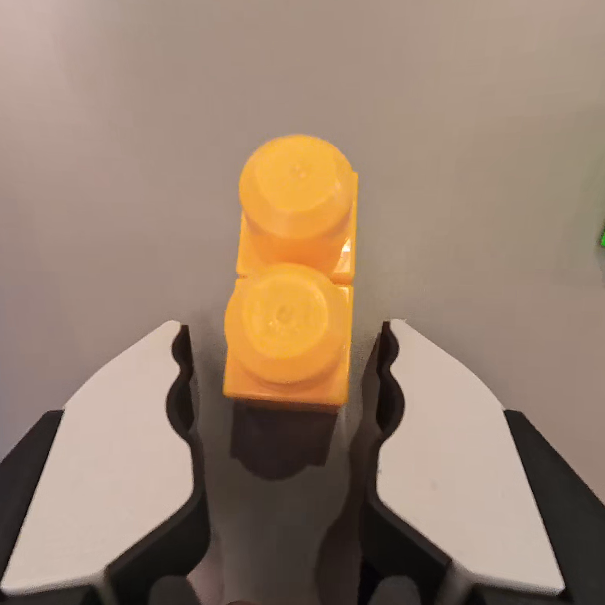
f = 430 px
- Roughly how far is the point at (x=307, y=355) from the point at (x=282, y=55) in the actual scene?
- Approx. 14.4cm
- For this image, determine the depth of the point at (x=307, y=355).
- Approx. 9.0cm
- Please report the distance between the lens and the point at (x=282, y=55).
- Approx. 18.5cm
- At what distance from the camera does the point at (x=399, y=558) appear?
- Approx. 6.5cm
- If you measured from the camera, how much farther would the point at (x=426, y=293) be than the point at (x=77, y=550)?
- Approx. 9.4cm
